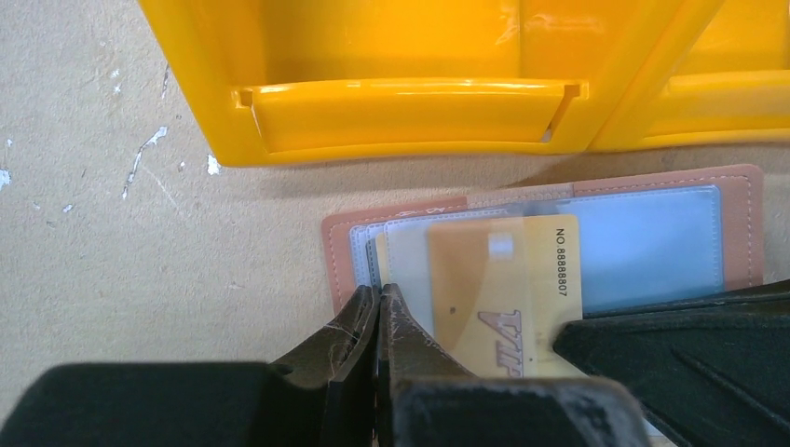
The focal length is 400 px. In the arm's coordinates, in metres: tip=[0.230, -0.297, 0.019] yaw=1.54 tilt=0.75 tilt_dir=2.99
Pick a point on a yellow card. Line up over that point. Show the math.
Yellow card: pixel (506, 278)
Where the gripper would land: (377, 286)
Gap right in the picture: about 0.045 m
Gap up in the picture: about 0.007 m
Picture right, in the arm's axes = (cos(yaw), sin(yaw)) = (cos(1.54), sin(1.54)) = (0.031, 1.000)
Picture up, in the arm's axes = (-sin(yaw), cos(yaw)) = (-1.000, 0.031)
Move = gap right * picture right + gap up * picture up = 0.045 * (0.031, 1.000) + 0.007 * (-1.000, 0.031) = (-0.006, 0.045) m
Target = tip + move = (0.230, -0.297) + (-0.006, 0.045) = (0.224, -0.252) m
Distance to move = sqrt((-0.006)^2 + 0.045^2) = 0.045 m
Lined up to begin with (within 0.02 m)? 0.045 >= 0.02, so no
